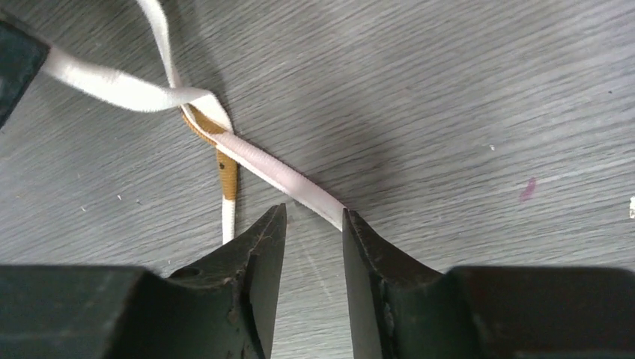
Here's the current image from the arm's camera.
Input: Between point x=304, y=223 and point x=409, y=113, which is at greater depth?
[1] point x=409, y=113
[2] point x=304, y=223
Output: 2
Input: Estimate the camera's range to point x=541, y=98.
[1] 5.6 cm
[2] 12.1 cm
Output: 2
Input: How far away does point x=469, y=176 sit from the point where this was shot?
[1] 13.5 cm
[2] 7.9 cm
Output: 1
Input: Please give distance of point x=409, y=113 from point x=348, y=344.
[1] 12.6 cm
[2] 18.9 cm
Output: 1
Input: the depth at point x=518, y=155?
[1] 8.7 cm
[2] 27.8 cm
[3] 18.9 cm
[4] 12.8 cm
Output: 4
